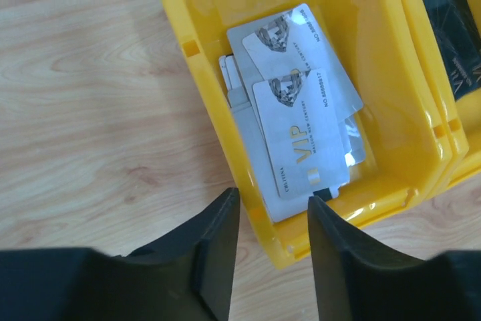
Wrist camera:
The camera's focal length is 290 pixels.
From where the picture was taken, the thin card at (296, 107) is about 0.204 metres away.
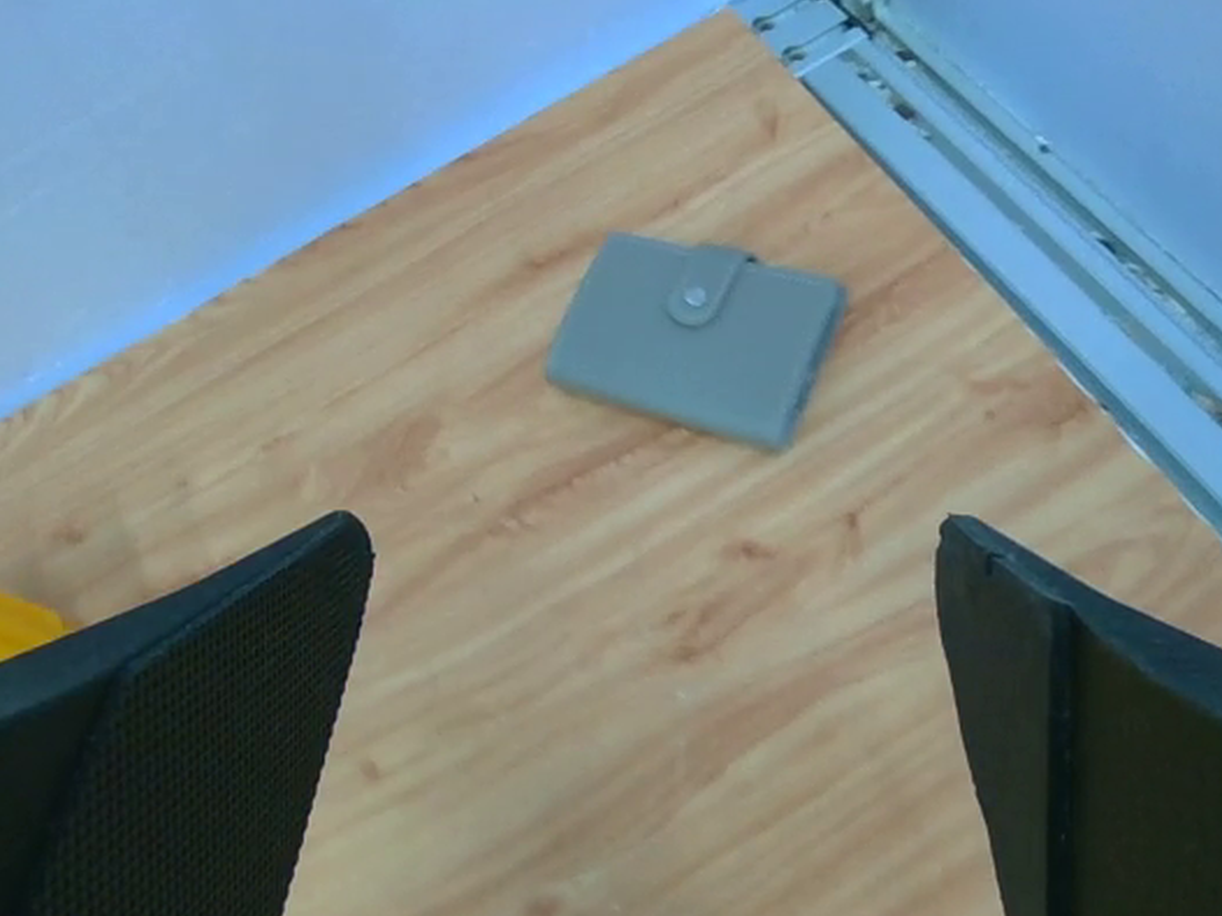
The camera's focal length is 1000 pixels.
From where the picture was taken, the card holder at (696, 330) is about 0.402 metres away.
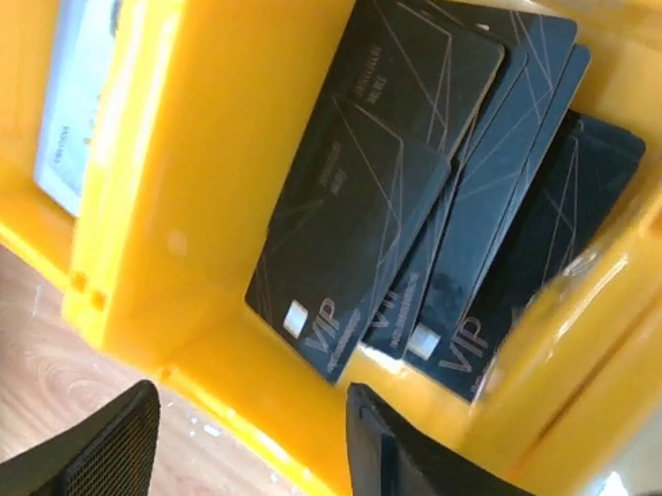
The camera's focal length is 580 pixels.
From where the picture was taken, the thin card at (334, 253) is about 0.194 metres away.
